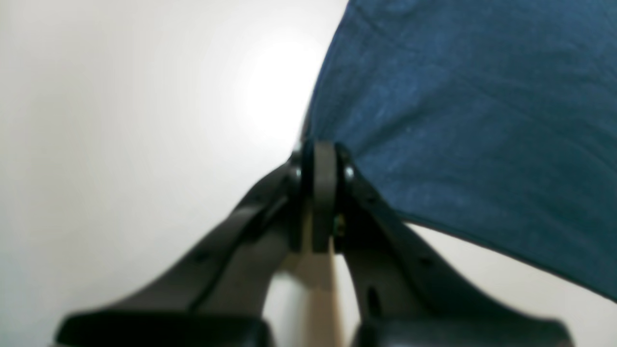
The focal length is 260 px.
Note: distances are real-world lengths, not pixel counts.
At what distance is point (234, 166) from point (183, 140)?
2.9cm

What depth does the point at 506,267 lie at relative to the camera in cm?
14.2

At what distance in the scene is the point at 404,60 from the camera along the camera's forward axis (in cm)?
15.2

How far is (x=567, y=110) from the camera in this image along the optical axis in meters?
0.165

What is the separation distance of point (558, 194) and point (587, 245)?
0.111ft

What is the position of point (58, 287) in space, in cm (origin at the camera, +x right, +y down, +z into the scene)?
(-11.5, 5.0, 11.6)

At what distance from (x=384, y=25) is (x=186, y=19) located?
0.368 ft

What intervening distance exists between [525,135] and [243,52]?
0.172 meters

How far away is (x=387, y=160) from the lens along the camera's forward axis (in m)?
0.142

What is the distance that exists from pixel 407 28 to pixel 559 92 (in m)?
0.110

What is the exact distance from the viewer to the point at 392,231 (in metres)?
0.072

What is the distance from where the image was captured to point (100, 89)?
0.131 m

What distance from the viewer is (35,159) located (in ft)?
0.404

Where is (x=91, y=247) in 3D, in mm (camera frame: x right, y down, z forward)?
(-103, 33, 120)

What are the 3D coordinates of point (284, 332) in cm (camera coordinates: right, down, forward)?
(-1.4, 7.4, 12.3)

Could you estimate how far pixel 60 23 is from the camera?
5.27 inches

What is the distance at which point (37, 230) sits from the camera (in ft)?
0.390

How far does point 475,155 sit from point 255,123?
12.7 centimetres
